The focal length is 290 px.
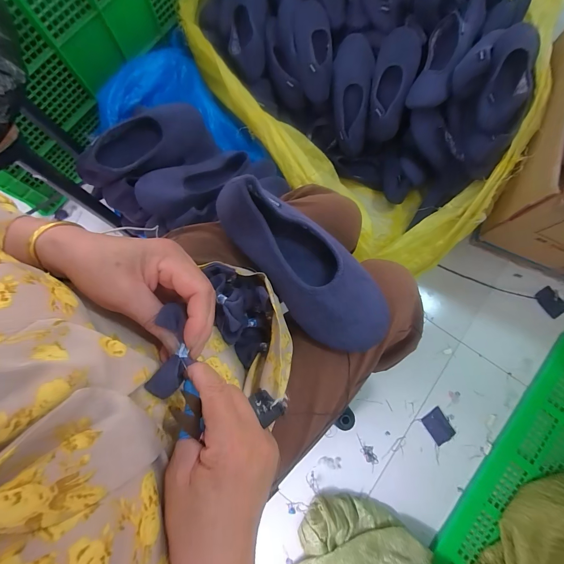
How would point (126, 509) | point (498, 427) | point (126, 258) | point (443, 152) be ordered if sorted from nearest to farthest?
point (126, 509) → point (126, 258) → point (498, 427) → point (443, 152)

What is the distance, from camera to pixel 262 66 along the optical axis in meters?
0.806

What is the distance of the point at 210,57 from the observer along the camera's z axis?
2.399 ft

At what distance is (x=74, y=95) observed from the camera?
777 millimetres

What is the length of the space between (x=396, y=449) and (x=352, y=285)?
0.656 metres

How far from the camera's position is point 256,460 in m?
0.184

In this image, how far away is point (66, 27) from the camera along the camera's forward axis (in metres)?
0.672

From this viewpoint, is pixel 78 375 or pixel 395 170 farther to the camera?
pixel 395 170

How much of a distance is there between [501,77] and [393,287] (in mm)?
692

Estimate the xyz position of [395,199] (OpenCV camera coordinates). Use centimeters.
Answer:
(34.8, -25.3, 89.2)

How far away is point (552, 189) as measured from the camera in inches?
23.89

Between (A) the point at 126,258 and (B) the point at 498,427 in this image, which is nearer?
(A) the point at 126,258

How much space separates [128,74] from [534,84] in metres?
0.981

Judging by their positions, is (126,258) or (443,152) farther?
(443,152)

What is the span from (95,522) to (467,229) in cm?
83.9

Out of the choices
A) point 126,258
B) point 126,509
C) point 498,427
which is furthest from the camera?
point 498,427

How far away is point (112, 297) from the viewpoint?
0.698ft

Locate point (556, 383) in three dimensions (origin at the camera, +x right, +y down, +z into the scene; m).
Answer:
(0.747, 0.276, 0.789)

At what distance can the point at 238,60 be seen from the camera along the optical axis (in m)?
0.804

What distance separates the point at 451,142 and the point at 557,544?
0.992 meters

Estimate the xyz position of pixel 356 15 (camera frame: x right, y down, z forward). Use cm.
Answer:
(21.0, -74.9, 81.5)

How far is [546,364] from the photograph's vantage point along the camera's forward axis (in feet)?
2.643

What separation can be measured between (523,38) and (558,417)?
0.947 meters
